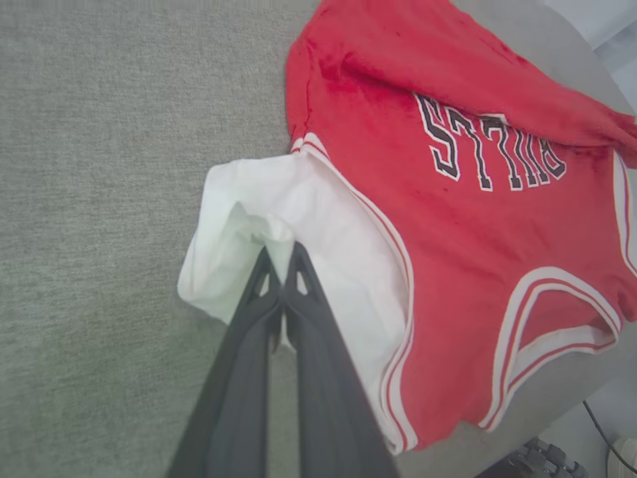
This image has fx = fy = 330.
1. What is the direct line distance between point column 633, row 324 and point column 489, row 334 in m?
The estimated distance from point column 489, row 334 to point column 633, row 324 is 0.202 metres.
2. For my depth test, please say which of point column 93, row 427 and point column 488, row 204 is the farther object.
Of point column 93, row 427 and point column 488, row 204, the camera is farther from point column 488, row 204.
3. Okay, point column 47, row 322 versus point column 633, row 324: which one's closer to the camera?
Between point column 47, row 322 and point column 633, row 324, the lens is nearest to point column 47, row 322.
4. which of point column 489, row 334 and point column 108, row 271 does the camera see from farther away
Measured from the camera, the farther of point column 489, row 334 and point column 108, row 271 is point column 489, row 334.
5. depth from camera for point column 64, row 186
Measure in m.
In this image, the depth of point column 64, row 186 is roughly 0.125 metres.
